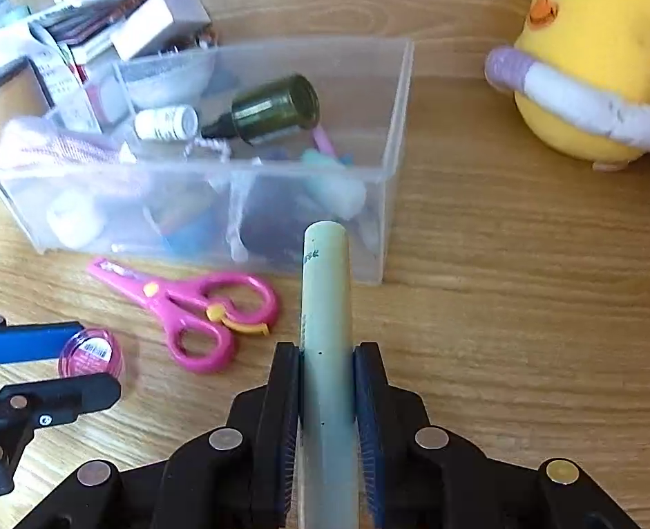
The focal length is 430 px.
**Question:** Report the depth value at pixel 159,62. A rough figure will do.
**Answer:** 31 cm or so.

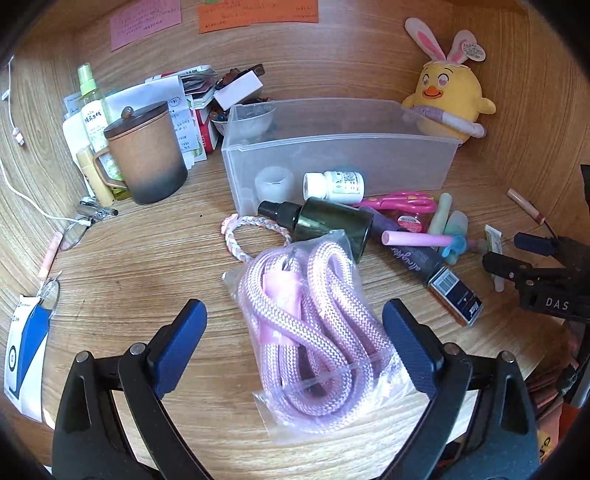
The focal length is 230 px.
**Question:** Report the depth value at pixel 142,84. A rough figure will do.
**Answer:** 19 cm or so.

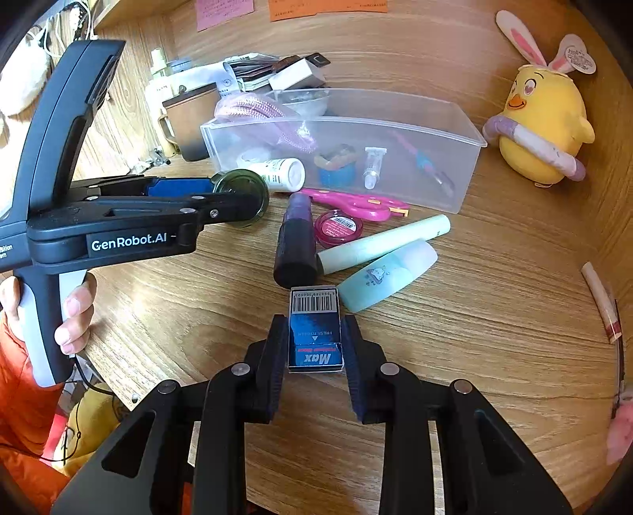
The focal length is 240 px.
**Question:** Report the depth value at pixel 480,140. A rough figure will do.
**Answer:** 13 cm or so.

